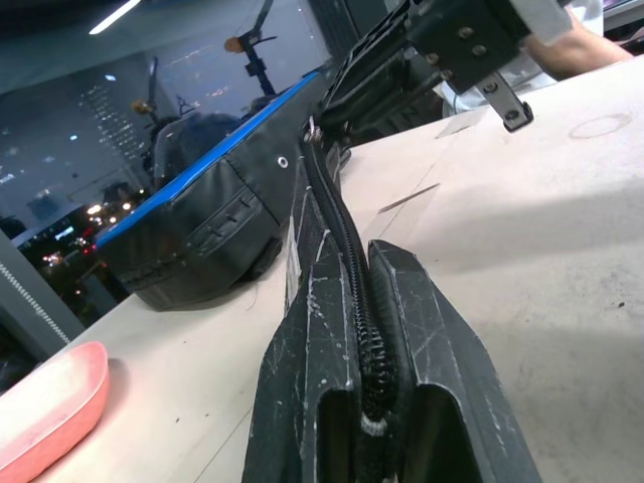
distance from camera to the point at (338, 83) (mm) = 187
the point at (309, 154) distance to camera (mm) = 148
the point at (455, 286) compared to the point at (591, 145), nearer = point at (455, 286)
the point at (274, 347) z distance from camera (mm) = 63
point-to-point distance the point at (461, 57)–the point at (338, 83) (mm) = 56
depth reading for the point at (461, 57) (mm) = 160
camera depth of the point at (465, 263) (mm) = 264
distance between the point at (274, 347) and the point at (591, 145) (mm) = 355
